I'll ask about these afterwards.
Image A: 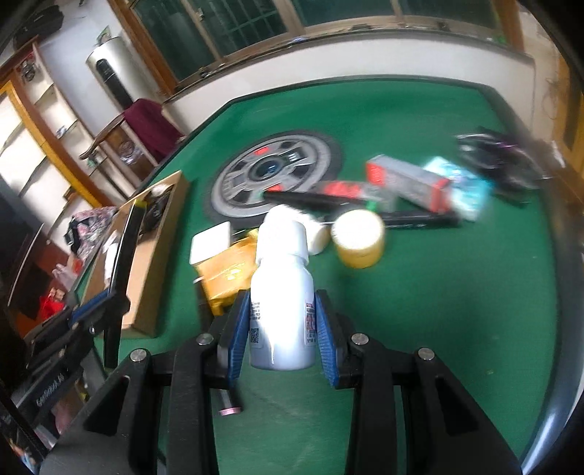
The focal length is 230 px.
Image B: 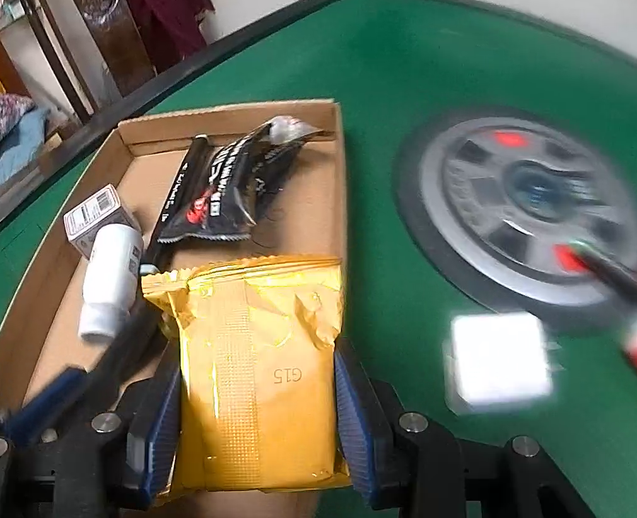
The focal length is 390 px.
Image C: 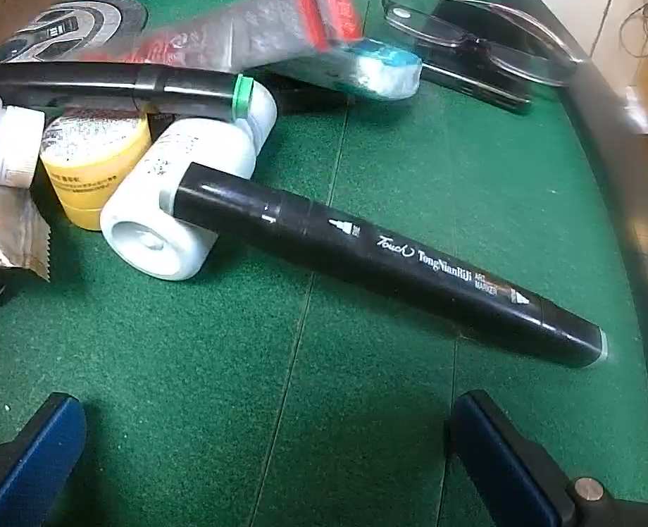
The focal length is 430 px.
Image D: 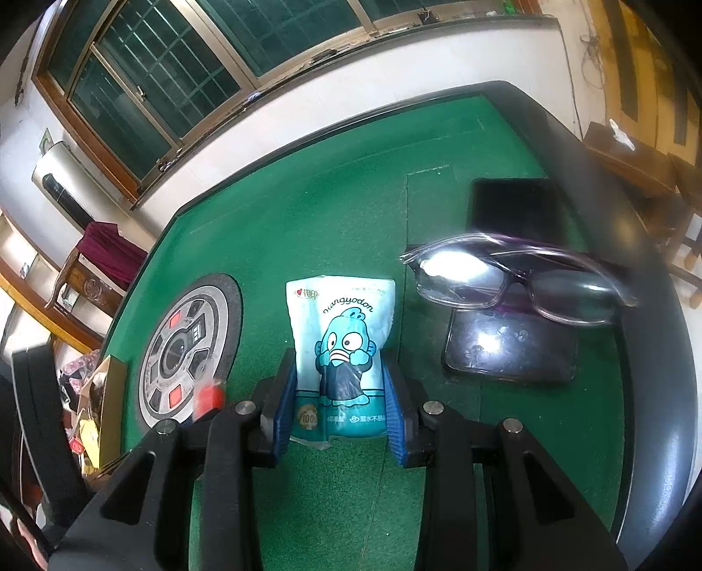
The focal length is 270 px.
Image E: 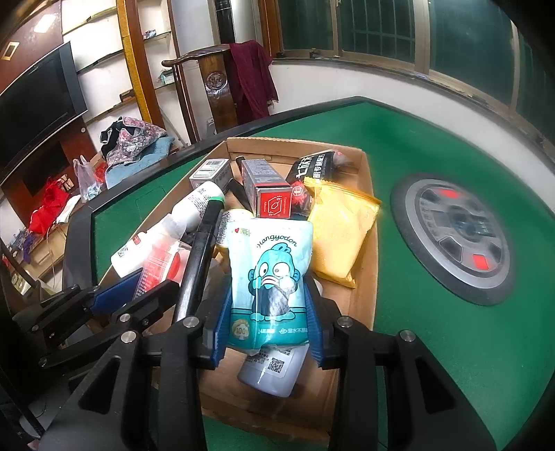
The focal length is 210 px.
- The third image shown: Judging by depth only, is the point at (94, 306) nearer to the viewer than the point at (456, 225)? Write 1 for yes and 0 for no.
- 1
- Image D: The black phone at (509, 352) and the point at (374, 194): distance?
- approx. 19.5 centimetres
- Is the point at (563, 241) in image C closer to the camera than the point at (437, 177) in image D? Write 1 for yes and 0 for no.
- 1
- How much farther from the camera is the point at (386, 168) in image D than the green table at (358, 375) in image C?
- 14.9 centimetres
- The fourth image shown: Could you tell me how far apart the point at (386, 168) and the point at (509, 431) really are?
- approx. 27.8 centimetres
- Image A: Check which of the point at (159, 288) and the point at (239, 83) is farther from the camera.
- the point at (239, 83)
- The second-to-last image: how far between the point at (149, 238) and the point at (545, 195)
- approx. 220.9 centimetres
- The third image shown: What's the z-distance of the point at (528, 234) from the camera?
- approx. 16.9 centimetres
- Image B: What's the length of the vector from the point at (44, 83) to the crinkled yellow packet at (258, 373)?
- approx. 198.5 centimetres
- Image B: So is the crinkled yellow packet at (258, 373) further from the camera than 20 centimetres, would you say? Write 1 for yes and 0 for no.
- 0
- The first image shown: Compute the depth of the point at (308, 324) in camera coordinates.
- approx. 10.4 centimetres
